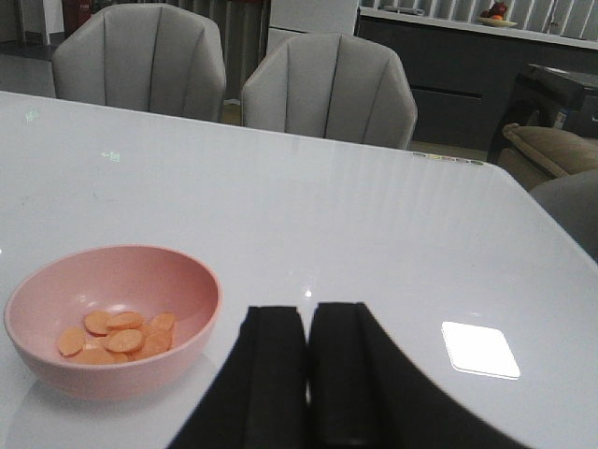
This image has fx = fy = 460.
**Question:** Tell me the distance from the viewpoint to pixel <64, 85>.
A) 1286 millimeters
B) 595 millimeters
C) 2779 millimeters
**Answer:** A)

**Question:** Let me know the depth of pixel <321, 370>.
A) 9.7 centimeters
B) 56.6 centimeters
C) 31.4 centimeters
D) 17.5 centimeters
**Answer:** A)

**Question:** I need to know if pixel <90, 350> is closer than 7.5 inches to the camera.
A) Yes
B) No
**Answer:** B)

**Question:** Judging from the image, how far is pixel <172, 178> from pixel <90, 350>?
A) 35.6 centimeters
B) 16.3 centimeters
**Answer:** A)

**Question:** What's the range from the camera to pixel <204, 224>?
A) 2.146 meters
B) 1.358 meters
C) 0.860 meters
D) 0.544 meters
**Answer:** D)

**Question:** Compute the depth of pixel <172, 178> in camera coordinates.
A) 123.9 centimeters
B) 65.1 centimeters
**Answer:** B)

